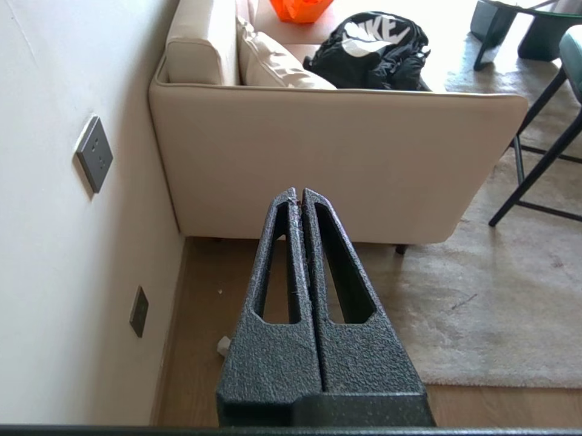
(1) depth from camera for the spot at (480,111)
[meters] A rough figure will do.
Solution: Roughly 0.88 m from the viewpoint.
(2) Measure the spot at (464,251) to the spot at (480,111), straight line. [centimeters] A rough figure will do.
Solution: The distance is about 68 cm.
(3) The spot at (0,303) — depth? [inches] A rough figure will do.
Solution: That's 15 in.
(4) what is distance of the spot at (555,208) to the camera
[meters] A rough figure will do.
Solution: About 1.61 m.
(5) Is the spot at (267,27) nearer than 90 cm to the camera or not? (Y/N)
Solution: N
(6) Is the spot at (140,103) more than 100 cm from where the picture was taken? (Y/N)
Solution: N
